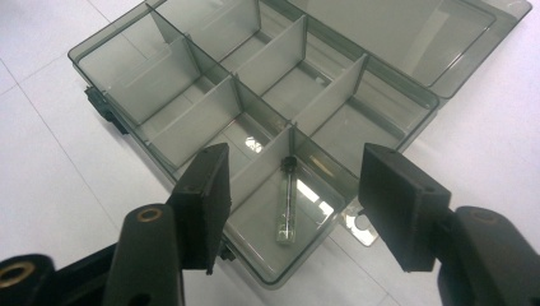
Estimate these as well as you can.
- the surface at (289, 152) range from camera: 17 cm
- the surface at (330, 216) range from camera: 17 cm
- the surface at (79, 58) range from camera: 18 cm
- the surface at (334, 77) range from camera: 20 cm
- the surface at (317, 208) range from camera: 17 cm
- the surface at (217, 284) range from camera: 16 cm
